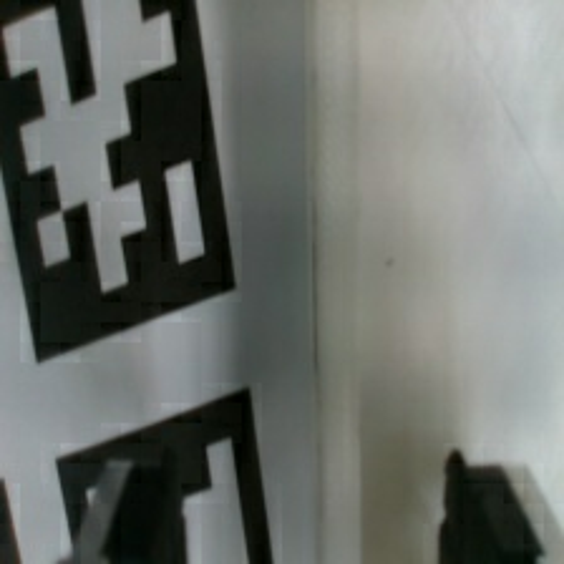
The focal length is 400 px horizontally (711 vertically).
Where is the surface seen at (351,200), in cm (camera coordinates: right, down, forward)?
(1.5, -1.0, 9.1)

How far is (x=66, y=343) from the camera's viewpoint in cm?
9.5

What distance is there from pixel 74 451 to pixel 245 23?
2.78 inches

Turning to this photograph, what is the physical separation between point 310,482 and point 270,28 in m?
0.061

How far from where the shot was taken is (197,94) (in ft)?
0.292

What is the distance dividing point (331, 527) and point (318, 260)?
0.038 metres

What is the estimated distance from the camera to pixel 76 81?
0.089 meters

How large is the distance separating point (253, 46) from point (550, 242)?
0.236ft

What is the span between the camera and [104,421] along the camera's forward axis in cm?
9.7

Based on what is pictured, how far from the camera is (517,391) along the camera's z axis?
0.095 m

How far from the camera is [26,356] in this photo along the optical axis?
95 millimetres

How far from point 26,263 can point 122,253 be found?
0.074 feet

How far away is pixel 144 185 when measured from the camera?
0.298 feet

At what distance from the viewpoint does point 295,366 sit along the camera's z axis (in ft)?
0.313

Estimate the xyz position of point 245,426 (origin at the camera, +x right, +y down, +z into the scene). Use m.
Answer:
(-0.010, 0.020, 0.097)

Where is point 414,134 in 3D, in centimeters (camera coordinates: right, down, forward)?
(2.9, -1.8, 8.9)

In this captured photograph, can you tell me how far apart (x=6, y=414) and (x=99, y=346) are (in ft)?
0.084

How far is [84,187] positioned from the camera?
0.299ft
